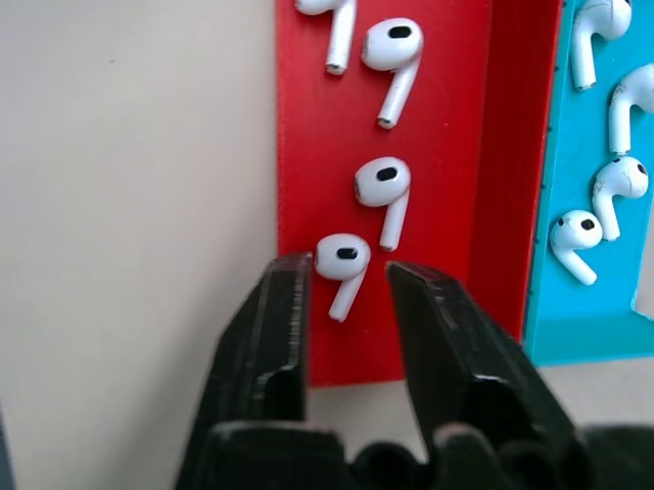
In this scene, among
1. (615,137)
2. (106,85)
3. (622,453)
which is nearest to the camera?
(622,453)

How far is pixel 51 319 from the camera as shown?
0.122 metres

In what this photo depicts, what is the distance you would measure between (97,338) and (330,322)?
0.074 meters

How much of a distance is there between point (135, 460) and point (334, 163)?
12.0 cm

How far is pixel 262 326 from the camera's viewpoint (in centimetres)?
6.8

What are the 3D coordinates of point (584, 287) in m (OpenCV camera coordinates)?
(0.101, 0.017, 0.155)

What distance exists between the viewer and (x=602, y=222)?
0.147m

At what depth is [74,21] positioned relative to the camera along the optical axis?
0.110 m

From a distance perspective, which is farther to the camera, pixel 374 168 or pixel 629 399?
pixel 629 399

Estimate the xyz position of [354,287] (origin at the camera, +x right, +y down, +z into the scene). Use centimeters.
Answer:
(1.0, 1.4, 13.2)

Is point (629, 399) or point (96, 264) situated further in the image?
point (629, 399)

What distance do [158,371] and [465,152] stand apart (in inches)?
4.90

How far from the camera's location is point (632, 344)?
13.7 cm

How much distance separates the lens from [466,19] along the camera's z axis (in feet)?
0.418

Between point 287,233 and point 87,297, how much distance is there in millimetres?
65

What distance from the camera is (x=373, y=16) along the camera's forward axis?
0.122m

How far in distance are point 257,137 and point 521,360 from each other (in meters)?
0.094

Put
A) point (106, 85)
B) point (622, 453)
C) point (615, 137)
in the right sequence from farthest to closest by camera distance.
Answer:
point (615, 137), point (106, 85), point (622, 453)

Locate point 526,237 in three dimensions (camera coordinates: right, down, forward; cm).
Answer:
(5.9, -0.2, 11.7)

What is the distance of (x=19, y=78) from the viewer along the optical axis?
11.0 centimetres

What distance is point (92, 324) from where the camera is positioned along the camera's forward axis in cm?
12.5

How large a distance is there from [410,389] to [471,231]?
0.079 m

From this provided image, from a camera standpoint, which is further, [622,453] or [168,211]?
[168,211]
